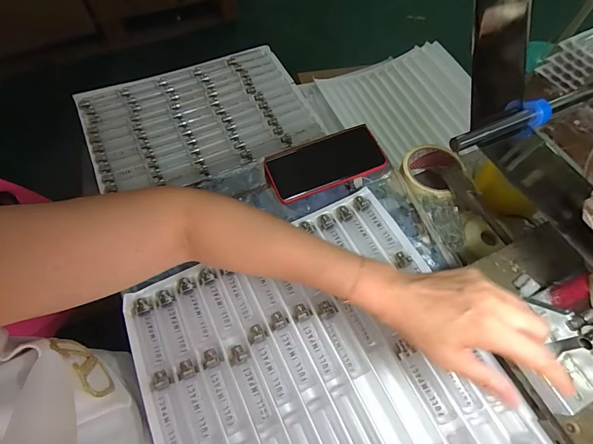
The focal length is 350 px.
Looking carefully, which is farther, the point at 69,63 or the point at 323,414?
the point at 69,63

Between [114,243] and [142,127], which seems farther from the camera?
[142,127]

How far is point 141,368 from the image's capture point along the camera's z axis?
14.77 inches

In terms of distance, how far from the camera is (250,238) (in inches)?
11.47

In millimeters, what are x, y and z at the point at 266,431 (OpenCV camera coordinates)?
(-29, 206, 345)

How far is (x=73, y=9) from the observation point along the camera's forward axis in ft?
4.43

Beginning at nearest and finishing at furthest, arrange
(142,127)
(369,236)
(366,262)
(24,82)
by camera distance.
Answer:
(366,262), (369,236), (142,127), (24,82)

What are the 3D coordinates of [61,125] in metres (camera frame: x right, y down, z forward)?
(-1.122, -0.464, 1.681)

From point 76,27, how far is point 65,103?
0.36 meters

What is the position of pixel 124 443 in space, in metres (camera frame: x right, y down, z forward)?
(-0.134, 0.172, 0.273)

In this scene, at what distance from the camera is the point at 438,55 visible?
38.24 inches

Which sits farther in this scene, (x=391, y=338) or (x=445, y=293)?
(x=391, y=338)

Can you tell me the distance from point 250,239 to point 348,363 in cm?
18.1

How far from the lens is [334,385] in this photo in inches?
14.59

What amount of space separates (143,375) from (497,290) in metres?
0.35

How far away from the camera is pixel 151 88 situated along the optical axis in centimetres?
80.1

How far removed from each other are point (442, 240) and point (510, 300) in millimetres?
194

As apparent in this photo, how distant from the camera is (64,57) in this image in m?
1.53

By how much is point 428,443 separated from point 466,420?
45 millimetres

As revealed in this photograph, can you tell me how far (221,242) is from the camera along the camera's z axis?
297 millimetres

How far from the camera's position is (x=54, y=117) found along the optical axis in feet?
5.42

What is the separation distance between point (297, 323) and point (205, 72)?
0.68 metres

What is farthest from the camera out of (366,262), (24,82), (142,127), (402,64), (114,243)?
(24,82)
